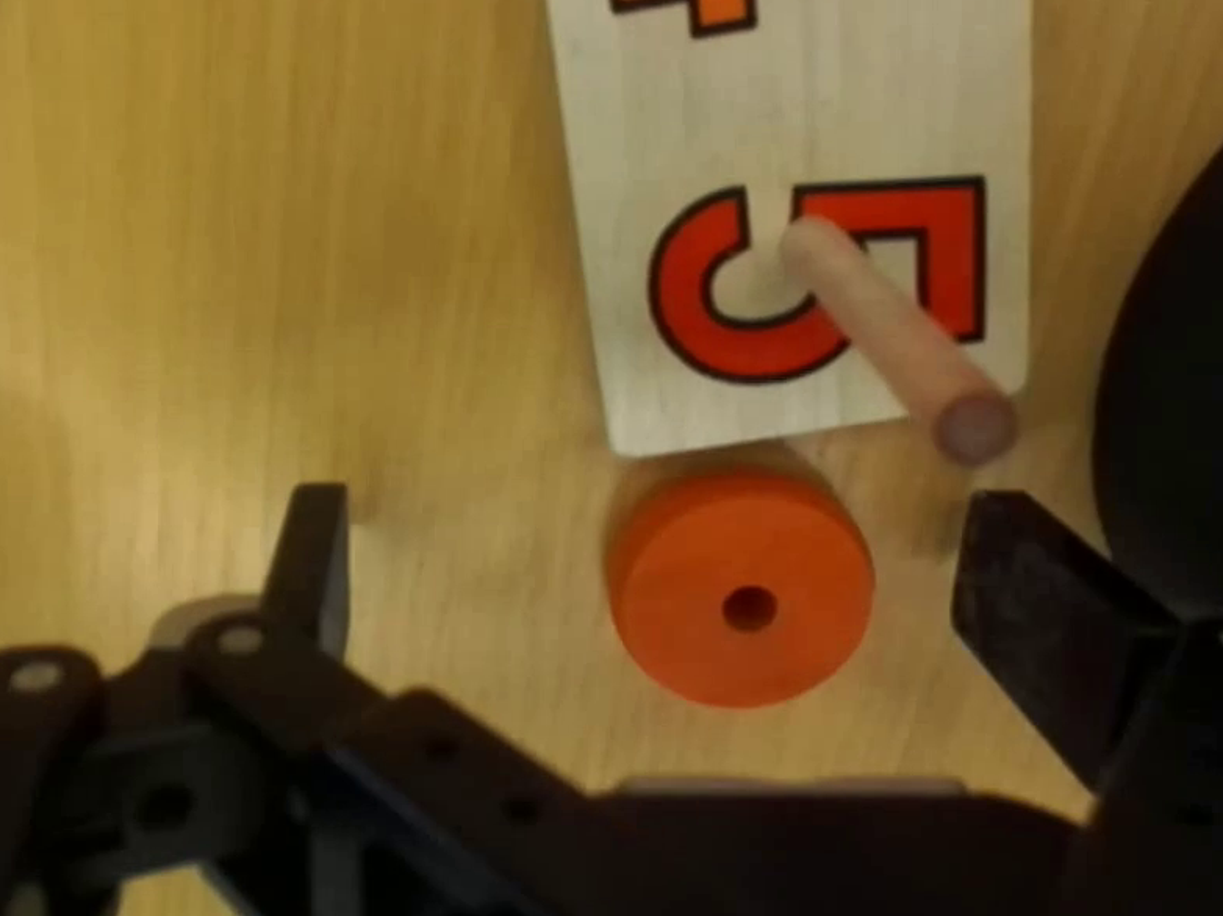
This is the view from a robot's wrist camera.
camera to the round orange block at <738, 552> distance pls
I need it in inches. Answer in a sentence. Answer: In camera coordinates, the round orange block at <738, 552> has a depth of 6 in.
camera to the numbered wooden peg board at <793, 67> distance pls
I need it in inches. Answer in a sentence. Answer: In camera coordinates, the numbered wooden peg board at <793, 67> has a depth of 5 in.
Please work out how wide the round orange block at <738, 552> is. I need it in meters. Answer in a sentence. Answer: From the image, the width of the round orange block at <738, 552> is estimated at 0.04 m.
